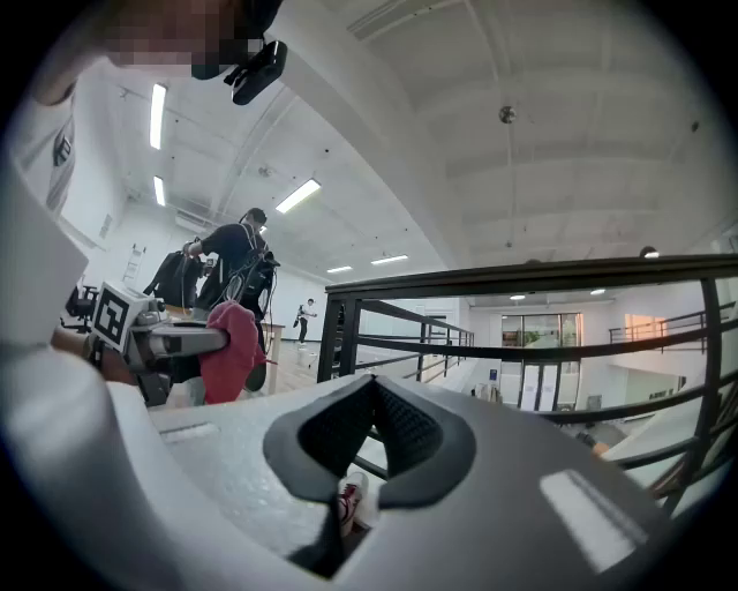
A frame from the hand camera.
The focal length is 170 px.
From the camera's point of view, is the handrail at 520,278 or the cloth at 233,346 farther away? The handrail.
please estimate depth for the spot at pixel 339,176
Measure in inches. 111.0 in.
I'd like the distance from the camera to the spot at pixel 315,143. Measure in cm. 217.9 cm.
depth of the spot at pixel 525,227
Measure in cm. 291.3 cm.
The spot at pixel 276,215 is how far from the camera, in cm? 388.5 cm.
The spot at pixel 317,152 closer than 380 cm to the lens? Yes.
